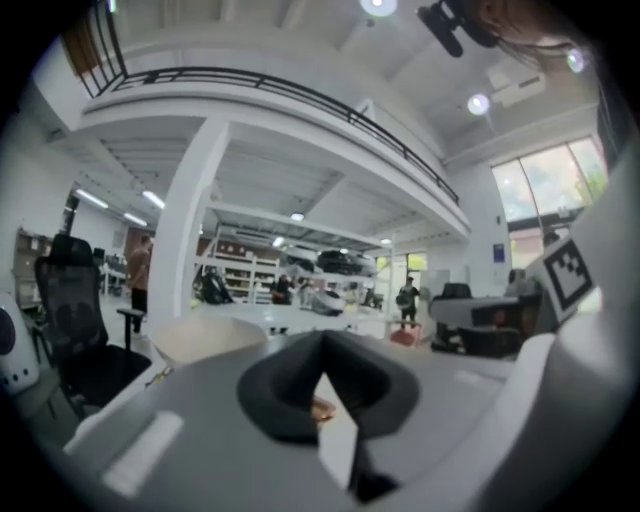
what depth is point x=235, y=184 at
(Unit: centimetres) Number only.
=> 234.3
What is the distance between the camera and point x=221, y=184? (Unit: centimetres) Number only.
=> 233.0
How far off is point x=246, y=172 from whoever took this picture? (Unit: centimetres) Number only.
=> 203.5
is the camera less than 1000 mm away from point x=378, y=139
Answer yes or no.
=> no
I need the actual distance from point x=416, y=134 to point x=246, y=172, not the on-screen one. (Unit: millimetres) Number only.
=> 4152
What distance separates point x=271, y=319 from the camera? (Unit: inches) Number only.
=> 44.6
